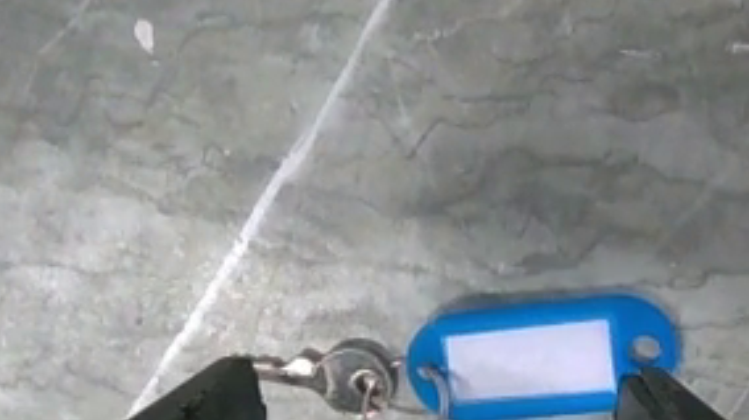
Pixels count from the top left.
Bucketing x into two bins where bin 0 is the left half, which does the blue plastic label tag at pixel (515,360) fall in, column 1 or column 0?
Column 1
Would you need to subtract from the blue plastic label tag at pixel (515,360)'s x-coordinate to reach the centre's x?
Yes
